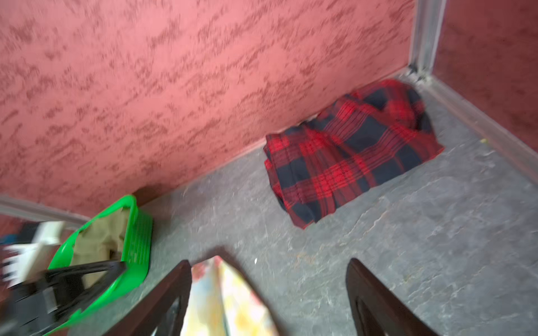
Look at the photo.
From the image, the width of the plaid is estimated at eighteen centimetres.
The distance between the lens and the green perforated basket is fifty-two centimetres.
The photo places the plaid at a depth of thirty-five centimetres.
